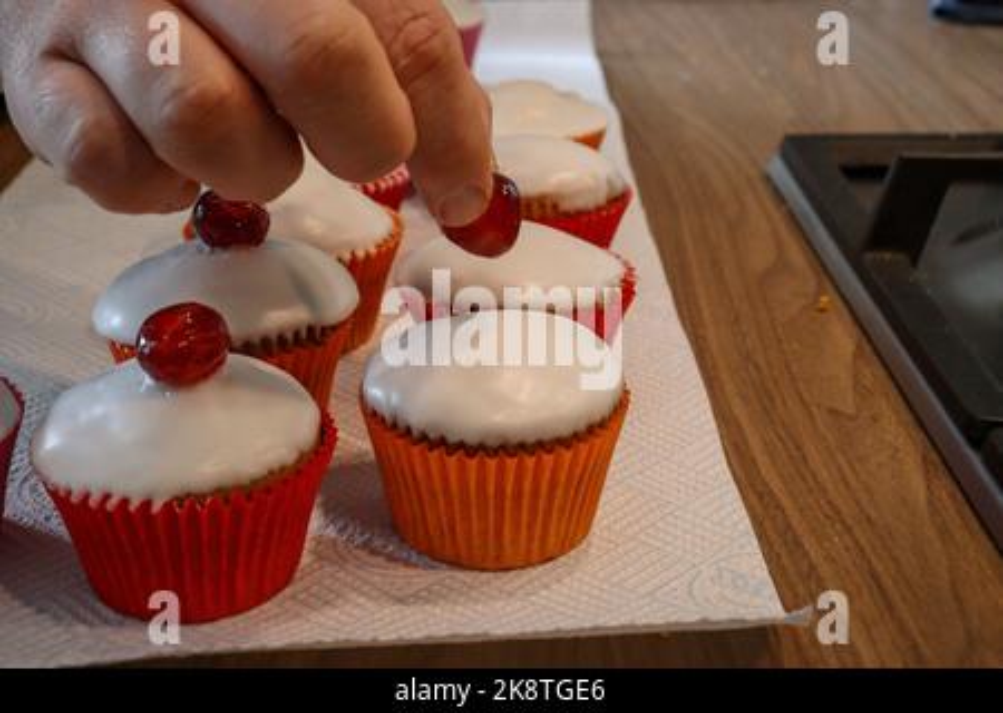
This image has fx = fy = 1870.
What is the real-world size of the white icing topping at (x=174, y=433) at its longest, in mm? No need to be exact. Format: JSON
Answer:
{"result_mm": 68}
Tell me how wide the red glace cherry at (x=183, y=344) is. In mm, please. No need to be exact. Format: JSON
Answer:
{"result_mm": 22}
Give your best guess for how wide the cupcake at (x=186, y=471) is. In mm, please. No need to be exact. Format: JSON
Answer:
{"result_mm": 68}
Tell me how far into the scene the cupcake at (x=186, y=471) sits, measured from the camera. In mm, please. No need to be exact. Format: JSON
Answer:
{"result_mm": 434}
Measure the straight-line distance from the red glace cherry at (x=183, y=344) to the pleated paper liner at (x=197, y=542). In mm, please. No need to be exact. Format: JSON
Answer:
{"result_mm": 47}
